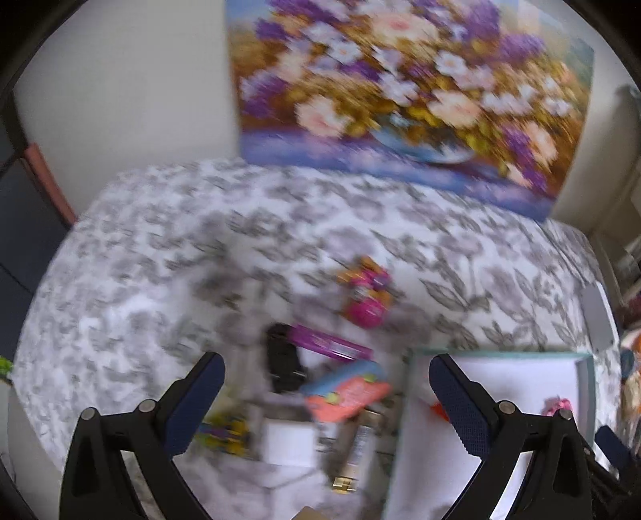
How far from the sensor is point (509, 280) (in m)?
0.26

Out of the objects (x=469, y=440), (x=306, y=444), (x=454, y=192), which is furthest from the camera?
(x=454, y=192)

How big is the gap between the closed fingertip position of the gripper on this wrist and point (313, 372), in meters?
0.10

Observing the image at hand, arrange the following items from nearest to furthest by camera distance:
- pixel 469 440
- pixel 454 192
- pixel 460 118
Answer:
pixel 469 440, pixel 460 118, pixel 454 192

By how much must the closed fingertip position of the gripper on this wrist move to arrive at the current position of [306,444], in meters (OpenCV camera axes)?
(-0.014, 0.095, 0.034)

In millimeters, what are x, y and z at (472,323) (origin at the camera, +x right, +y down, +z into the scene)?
(165, 47, 235)

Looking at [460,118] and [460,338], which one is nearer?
[460,338]

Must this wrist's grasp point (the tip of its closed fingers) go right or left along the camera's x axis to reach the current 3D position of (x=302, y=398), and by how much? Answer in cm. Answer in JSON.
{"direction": "left", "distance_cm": 2.0}

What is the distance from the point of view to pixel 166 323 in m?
0.25

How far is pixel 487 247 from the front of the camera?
28.9cm

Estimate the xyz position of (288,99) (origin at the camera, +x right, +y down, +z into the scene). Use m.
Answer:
(-0.056, -0.280, 0.301)

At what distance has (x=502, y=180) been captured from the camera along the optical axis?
299 mm

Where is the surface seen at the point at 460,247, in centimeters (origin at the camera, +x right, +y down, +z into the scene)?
(18.1, -4.5, 29.0)

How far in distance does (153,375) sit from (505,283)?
445 millimetres

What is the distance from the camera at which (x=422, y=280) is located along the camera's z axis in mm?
266

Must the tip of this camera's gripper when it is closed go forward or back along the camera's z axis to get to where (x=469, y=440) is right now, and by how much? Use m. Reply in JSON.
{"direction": "back", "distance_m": 0.067}

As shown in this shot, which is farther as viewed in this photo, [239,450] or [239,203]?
[239,203]

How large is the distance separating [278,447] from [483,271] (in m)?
0.30

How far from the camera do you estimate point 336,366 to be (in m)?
0.22

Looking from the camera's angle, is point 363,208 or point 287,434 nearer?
point 287,434

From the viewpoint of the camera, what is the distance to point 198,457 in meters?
0.17

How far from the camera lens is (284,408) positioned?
0.664ft

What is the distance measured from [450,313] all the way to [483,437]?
207 millimetres

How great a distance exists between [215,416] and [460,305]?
0.933 ft

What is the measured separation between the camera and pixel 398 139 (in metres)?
0.31

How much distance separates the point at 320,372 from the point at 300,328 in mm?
47

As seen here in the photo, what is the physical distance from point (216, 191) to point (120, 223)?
0.741 ft
